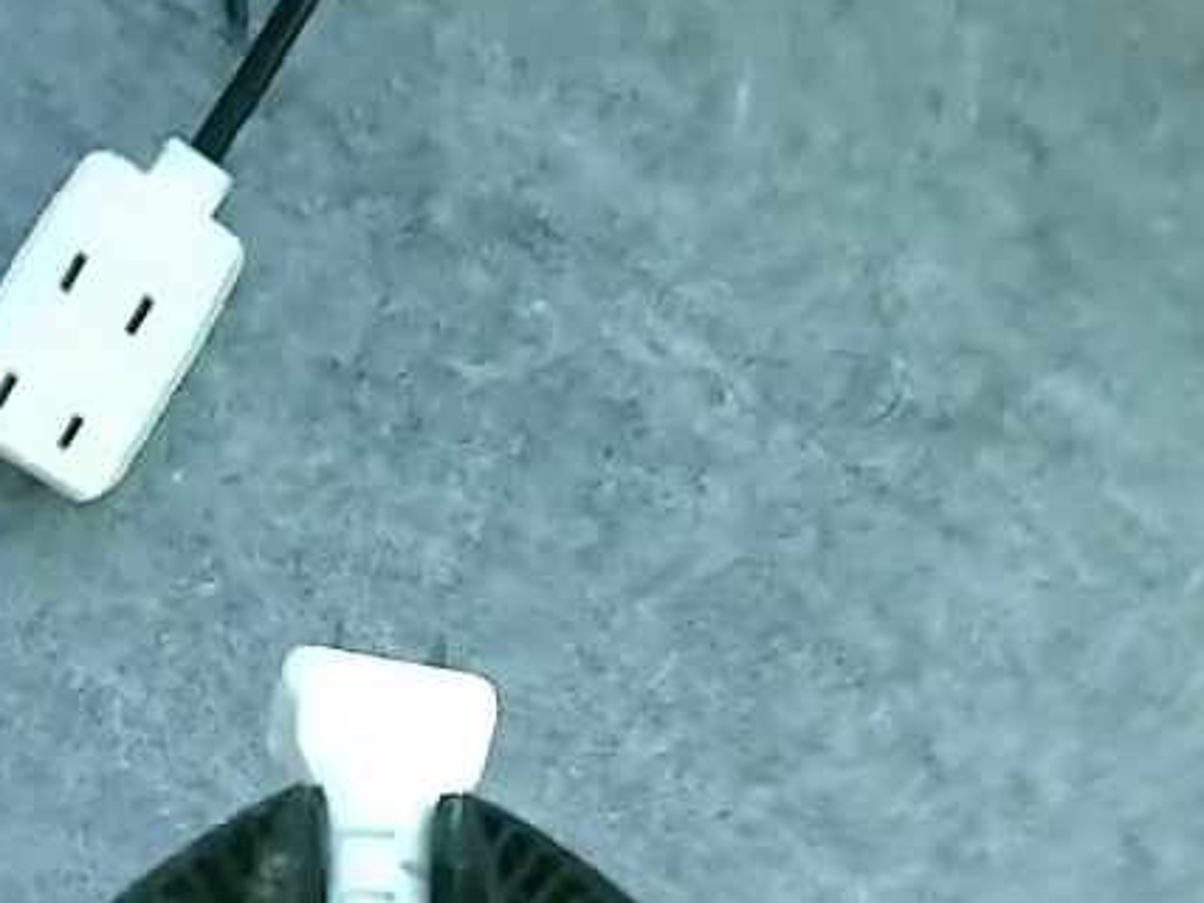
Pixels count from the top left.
Query: Tell me how far it is between the outlet socket located at (94, 328) and the white two-prong plug located at (384, 723).
Result: Just about 10.2 centimeters.
Query: How wide is the outlet socket, for grasping purposes?
Result: 3.1 centimeters
Query: real length of the outlet socket?
Result: I make the outlet socket about 5.8 centimeters.
Query: So how far away from us is the white two-prong plug in this picture?
Result: It's about 13.9 centimeters away.
